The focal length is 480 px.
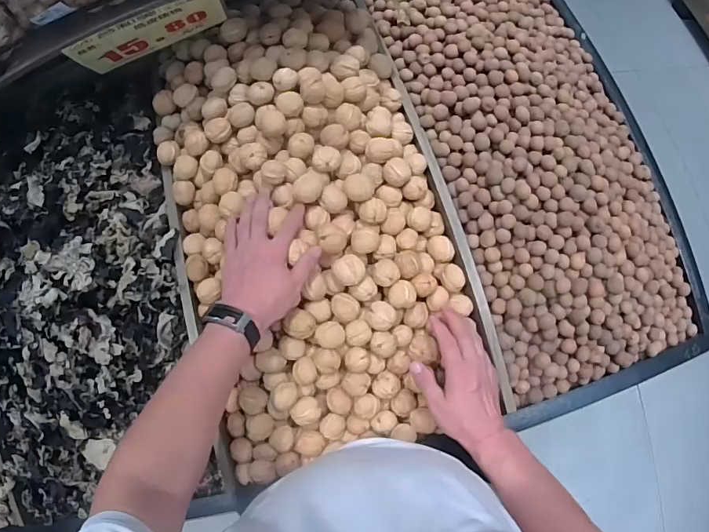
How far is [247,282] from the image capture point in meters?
0.552

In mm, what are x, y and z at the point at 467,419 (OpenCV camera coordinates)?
(131, 172, 520)

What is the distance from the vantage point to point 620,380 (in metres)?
0.635

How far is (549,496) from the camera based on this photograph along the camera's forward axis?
447 millimetres

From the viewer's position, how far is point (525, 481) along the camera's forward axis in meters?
0.462

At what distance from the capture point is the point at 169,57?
0.728m

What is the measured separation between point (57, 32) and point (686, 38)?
94.58 inches

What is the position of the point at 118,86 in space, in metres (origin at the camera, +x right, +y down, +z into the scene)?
(-0.418, -0.335, 0.753)

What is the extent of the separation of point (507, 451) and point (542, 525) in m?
0.096

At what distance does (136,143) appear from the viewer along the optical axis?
70.9 cm

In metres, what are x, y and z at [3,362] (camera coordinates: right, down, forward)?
(-0.530, 0.132, 0.574)

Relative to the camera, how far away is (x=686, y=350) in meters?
0.633

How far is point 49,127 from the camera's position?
2.186 feet

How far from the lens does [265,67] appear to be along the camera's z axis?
0.619 m
